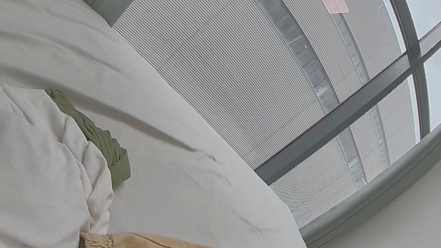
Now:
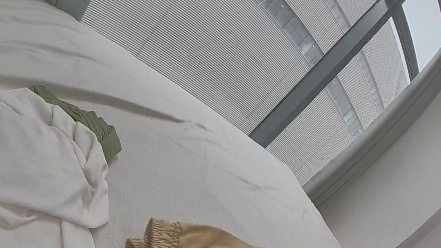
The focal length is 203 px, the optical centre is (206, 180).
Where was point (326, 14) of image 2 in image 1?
[350, 63]
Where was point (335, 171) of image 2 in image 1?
[333, 219]
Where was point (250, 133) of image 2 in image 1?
[256, 169]
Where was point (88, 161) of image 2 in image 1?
[94, 191]
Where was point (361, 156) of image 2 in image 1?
[362, 207]
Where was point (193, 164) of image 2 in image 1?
[198, 199]
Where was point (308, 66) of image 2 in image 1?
[322, 110]
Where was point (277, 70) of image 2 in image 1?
[294, 111]
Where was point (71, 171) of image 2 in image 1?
[73, 203]
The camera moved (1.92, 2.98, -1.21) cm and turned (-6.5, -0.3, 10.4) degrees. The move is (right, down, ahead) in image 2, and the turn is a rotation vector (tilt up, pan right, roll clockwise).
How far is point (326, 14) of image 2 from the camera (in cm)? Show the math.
In image 1: (350, 63)
Lens distortion: too large to triangulate
Depth ≈ 97.3 cm
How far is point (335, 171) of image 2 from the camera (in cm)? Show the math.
In image 1: (333, 219)
Lens distortion: too large to triangulate
Depth ≈ 160.0 cm
